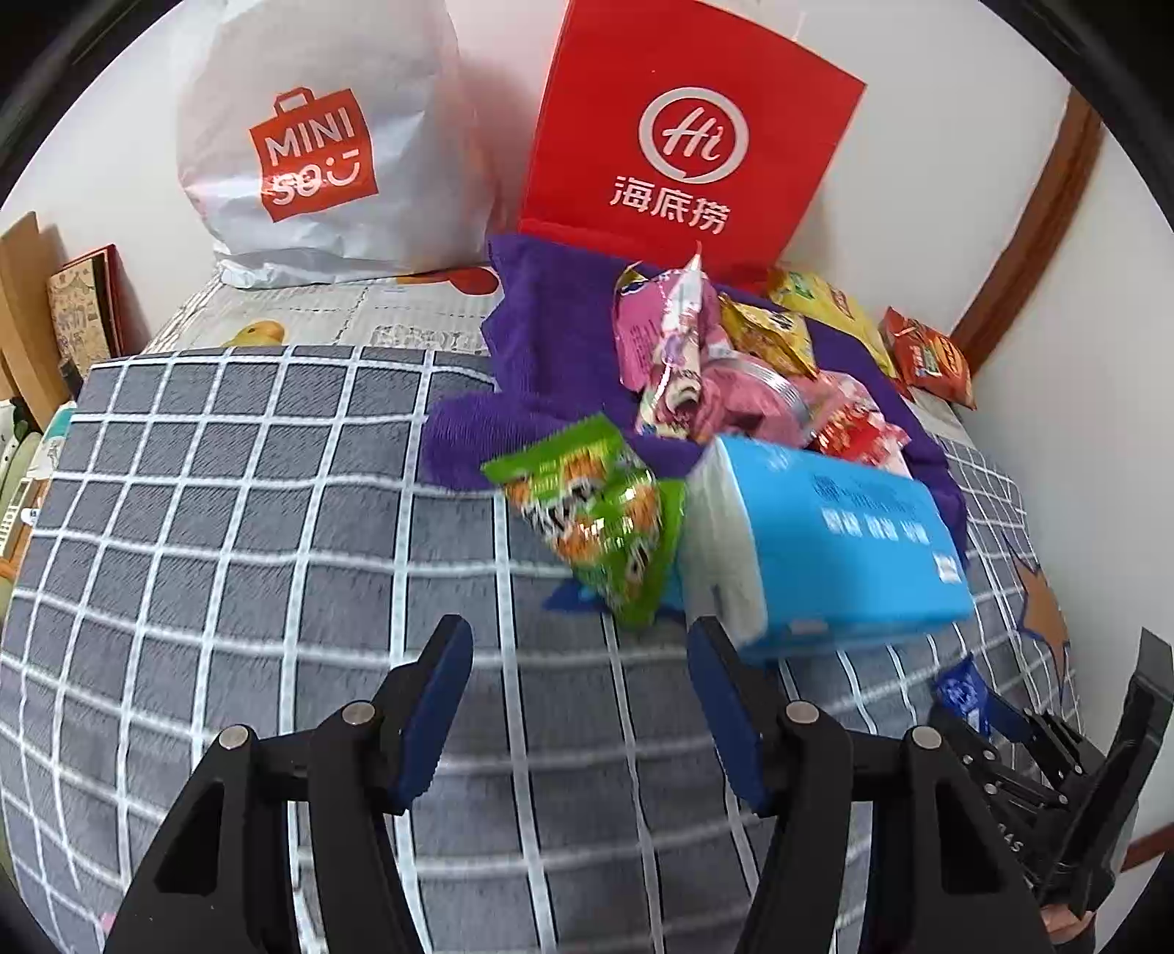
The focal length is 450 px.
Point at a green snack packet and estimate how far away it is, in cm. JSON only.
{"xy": [595, 514], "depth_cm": 16.9}
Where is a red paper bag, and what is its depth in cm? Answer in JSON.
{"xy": [683, 140], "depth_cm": 24.5}
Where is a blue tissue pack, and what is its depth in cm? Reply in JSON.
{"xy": [822, 544], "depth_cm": 15.6}
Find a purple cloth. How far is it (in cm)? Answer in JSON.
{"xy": [558, 331], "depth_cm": 25.5}
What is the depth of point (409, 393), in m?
0.221
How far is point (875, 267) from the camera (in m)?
0.436
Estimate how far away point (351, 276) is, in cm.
28.7
